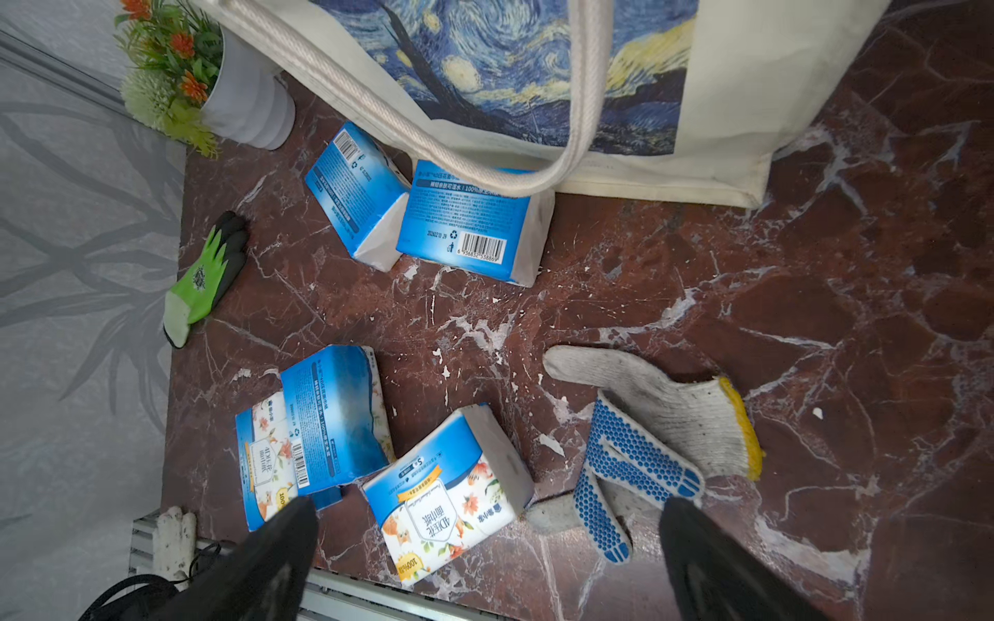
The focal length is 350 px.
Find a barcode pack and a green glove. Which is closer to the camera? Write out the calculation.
Barcode pack: at (316, 432), depth: about 36.6 cm
Green glove: at (194, 294), depth: about 59.9 cm
Depths: 36.6 < 59.9
Closer: barcode pack
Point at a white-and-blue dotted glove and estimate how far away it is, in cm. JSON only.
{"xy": [629, 458], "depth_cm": 27.9}
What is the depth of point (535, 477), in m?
0.339
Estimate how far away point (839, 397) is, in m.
0.252
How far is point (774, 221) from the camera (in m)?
0.279
